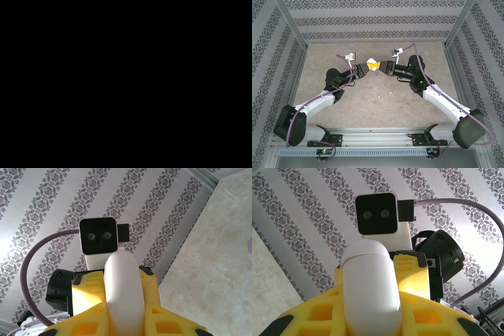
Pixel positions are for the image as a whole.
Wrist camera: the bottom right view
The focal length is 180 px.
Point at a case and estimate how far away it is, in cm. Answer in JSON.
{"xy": [370, 289], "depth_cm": 6.0}
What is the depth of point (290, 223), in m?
0.720
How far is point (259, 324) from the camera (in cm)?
43.4
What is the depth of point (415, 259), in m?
0.142
